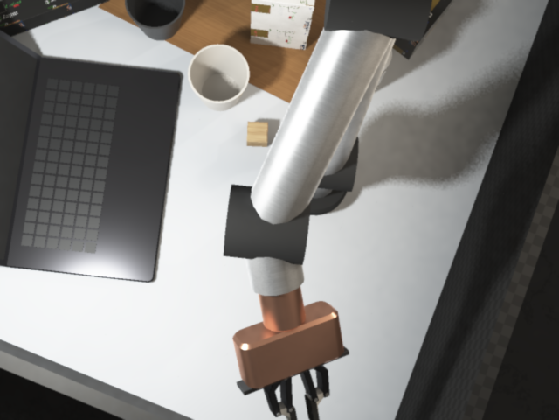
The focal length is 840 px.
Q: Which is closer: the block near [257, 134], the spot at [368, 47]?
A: The spot at [368, 47].
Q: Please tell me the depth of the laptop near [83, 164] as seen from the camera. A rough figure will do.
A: ~4 feet.
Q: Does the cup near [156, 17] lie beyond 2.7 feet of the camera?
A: Yes.
